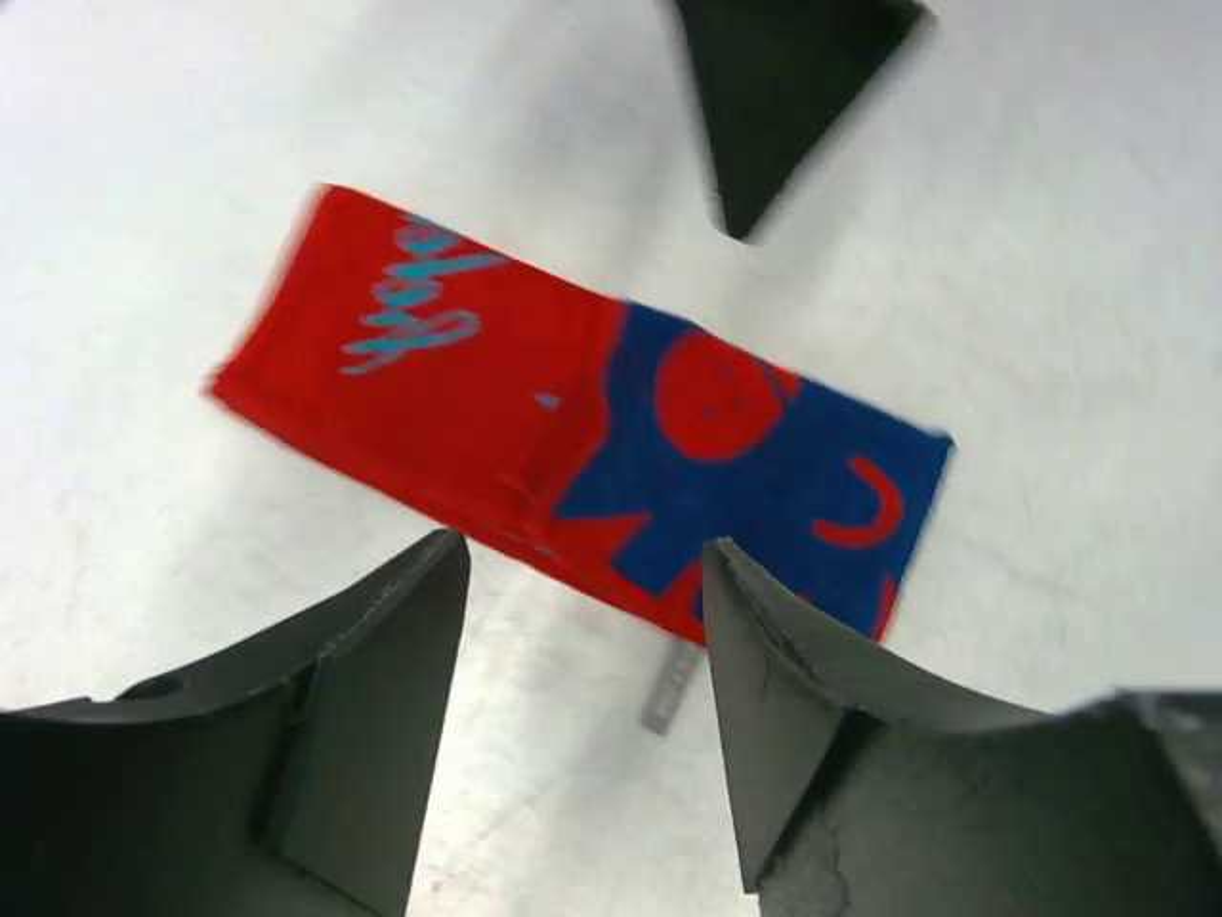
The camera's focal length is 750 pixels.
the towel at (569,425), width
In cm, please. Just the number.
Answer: 13.0
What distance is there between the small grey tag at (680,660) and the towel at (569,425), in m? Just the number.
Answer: 0.115
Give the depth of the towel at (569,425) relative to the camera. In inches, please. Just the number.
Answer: 13.4
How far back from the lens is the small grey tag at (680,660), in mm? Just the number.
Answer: 329
